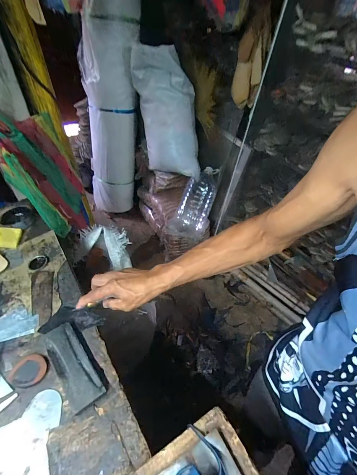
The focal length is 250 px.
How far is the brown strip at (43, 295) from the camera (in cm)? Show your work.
Edges: (42, 270), (40, 326)
Physical size ≈ 12.1 cm
Apparent size = sqrt((42 - 40)^2 + (326 - 270)^2) = 56 px
Distance = focal length * physical size / apparent size = 250 * 12.1 / 56 = 54.0 cm
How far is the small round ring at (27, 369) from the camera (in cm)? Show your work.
Edges: (13, 387), (44, 356)
Physical size ≈ 7.6 cm
Apparent size = sqrt((44 - 13)^2 + (387 - 356)^2) = 44 px
Distance = focal length * physical size / apparent size = 250 * 7.6 / 44 = 43.2 cm
